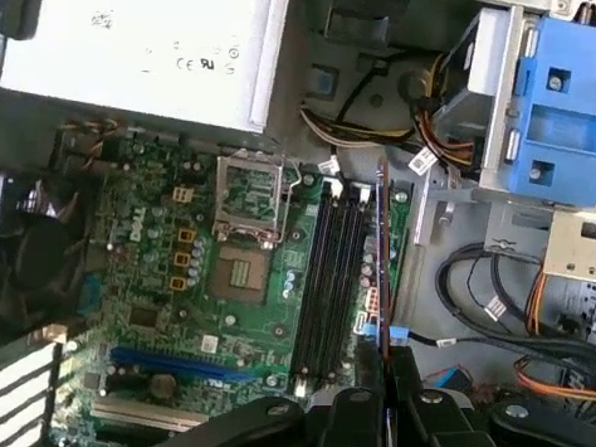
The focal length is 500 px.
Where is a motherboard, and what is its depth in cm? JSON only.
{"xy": [230, 292], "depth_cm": 37.7}
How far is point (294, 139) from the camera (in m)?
0.352
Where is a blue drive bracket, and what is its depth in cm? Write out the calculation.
Location: (566, 87)
Endpoints: (546, 199), (577, 24)
Size in pixels = sqrt((577 - 546)**2 + (199 - 24)**2) = 178 px
True size ~ 8.1 cm
Distance = focal length * true size / size in pixels = 500 * 8.1 / 178 = 22.8 cm
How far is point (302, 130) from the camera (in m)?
0.385
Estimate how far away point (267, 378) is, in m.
0.382
